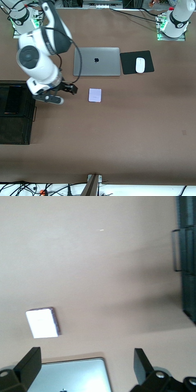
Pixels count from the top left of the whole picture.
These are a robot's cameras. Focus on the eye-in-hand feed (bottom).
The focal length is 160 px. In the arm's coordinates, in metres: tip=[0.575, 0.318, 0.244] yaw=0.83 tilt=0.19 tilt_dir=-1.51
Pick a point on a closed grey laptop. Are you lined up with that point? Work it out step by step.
Closed grey laptop: pixel (70, 375)
Where the gripper would land: (107, 293)
Error right in the image ~ -0.111 m
Error up in the image ~ -0.259 m
Image right, in the arm's axes = (cos(yaw), sin(yaw)) = (cos(0.83), sin(0.83)) = (0.675, 0.738)
Image up, in the arm's axes = (-sin(yaw), cos(yaw)) = (-0.738, 0.675)
Move = error right * image right + error up * image up = -0.111 * (0.675, 0.738) + (-0.259) * (-0.738, 0.675) = (0.116, -0.257) m
Goal = tip + move = (0.575, 0.318) + (0.116, -0.257) = (0.691, 0.061) m
Length of the move = sqrt(0.116**2 + (-0.257)**2) = 0.282 m
Lined up (within 0.02 m)? 0.282 >= 0.02, so no
